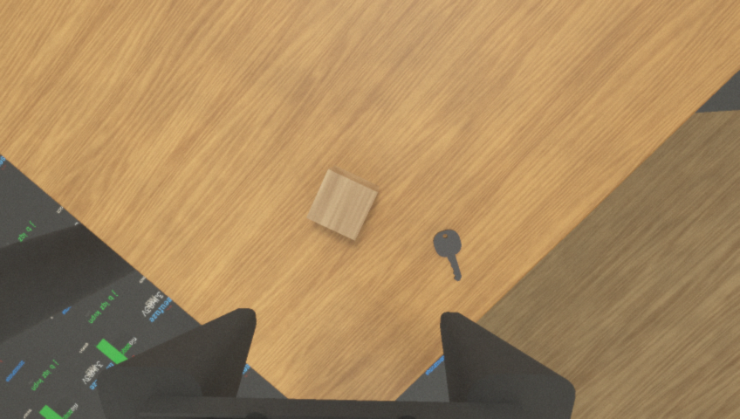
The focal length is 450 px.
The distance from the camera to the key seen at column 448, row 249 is 15 inches.
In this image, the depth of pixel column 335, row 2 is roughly 14 inches.
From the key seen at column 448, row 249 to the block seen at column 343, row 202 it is 4 inches.
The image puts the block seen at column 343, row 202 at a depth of 13 inches.
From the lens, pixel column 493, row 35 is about 14 inches away.
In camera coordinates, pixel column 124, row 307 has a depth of 55 inches.
